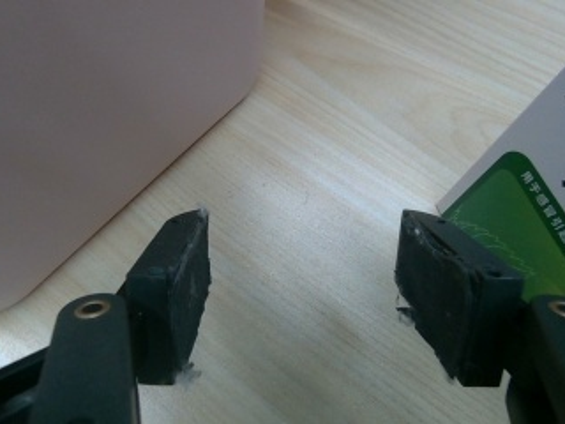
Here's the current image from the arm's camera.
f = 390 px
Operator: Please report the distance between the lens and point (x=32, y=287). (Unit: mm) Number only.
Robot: 119
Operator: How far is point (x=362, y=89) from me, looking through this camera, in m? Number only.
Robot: 0.172
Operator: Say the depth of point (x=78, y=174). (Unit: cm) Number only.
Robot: 10.7
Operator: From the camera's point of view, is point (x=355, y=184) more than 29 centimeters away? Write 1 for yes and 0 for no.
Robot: 0
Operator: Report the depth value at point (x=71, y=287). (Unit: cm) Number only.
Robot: 12.4
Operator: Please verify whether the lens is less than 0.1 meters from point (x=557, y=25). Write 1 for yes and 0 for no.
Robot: 0
